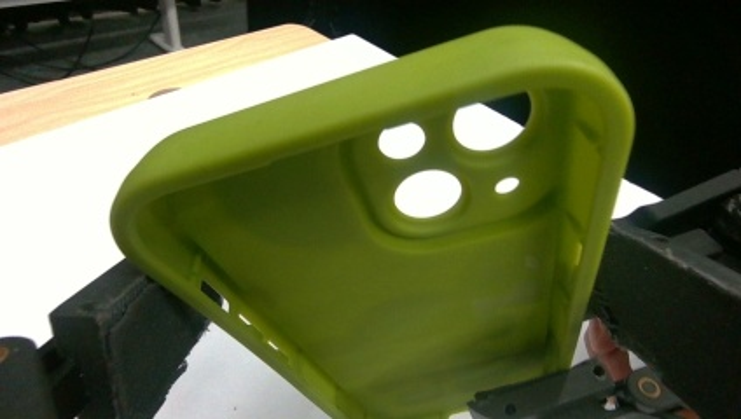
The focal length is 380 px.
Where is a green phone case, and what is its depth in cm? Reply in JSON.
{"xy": [385, 262], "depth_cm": 8.1}
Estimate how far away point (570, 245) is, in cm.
7.4
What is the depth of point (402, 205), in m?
0.296
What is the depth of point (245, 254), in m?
0.069
